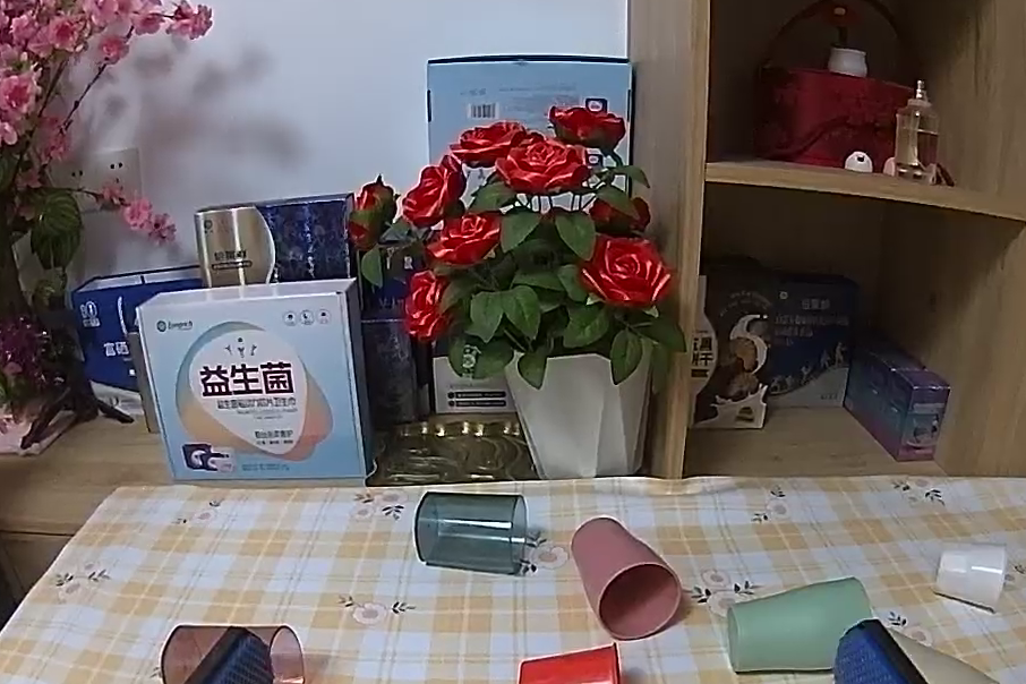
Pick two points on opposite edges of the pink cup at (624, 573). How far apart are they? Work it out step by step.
Real size ≈ 11.5 cm
Edge pixels: (594, 518), (657, 632)
Apparent size = √((657 − 594)² + (632 − 518)²) = 130 px
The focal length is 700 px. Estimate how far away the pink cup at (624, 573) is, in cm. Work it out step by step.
Depth = focal length × real size ÷ apparent size = 700 × 11.5 ÷ 130 = 61.9 cm
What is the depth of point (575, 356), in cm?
68.9
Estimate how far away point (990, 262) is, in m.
0.732
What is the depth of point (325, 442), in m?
0.823
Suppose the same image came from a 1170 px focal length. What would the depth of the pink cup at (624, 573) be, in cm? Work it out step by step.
Depth = focal length × real size ÷ apparent size = 1170 × 11.5 ÷ 130 = 103.5 cm
